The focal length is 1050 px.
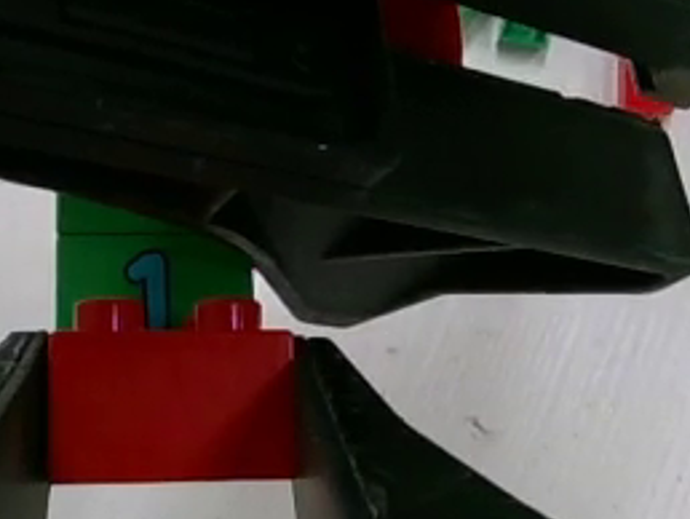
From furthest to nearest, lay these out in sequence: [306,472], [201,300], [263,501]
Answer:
1. [263,501]
2. [201,300]
3. [306,472]

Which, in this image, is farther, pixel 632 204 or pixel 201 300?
pixel 201 300

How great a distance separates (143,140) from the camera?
95 millimetres

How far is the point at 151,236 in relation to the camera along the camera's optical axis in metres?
0.160

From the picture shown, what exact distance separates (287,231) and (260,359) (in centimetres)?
2.1

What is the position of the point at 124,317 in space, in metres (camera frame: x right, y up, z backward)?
(-0.031, -0.008, -0.144)

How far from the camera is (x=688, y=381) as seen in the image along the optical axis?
0.336m

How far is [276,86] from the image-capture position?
9.9cm

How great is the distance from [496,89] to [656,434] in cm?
23.2

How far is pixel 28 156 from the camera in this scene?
99 mm

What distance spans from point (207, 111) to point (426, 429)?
0.811ft

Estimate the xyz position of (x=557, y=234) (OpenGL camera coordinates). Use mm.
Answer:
(23, 3, -121)

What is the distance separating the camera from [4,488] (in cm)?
10.4

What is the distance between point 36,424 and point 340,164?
5.1 centimetres

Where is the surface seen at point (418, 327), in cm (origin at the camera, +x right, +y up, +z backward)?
(2.2, -2.1, -33.7)

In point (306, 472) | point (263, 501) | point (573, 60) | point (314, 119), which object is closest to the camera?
point (314, 119)

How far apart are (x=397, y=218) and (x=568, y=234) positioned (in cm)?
2.2

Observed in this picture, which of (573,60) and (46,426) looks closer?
(46,426)

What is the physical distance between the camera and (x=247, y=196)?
137 millimetres

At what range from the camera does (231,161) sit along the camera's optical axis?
0.328 ft

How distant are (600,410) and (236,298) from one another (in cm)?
21.1

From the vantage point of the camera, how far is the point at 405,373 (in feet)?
1.093

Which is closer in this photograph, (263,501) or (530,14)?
(530,14)
